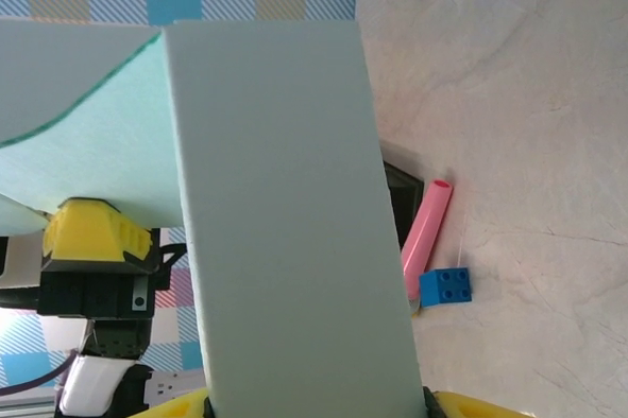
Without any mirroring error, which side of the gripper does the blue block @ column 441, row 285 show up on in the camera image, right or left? Right.
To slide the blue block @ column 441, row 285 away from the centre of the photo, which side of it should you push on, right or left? Left.
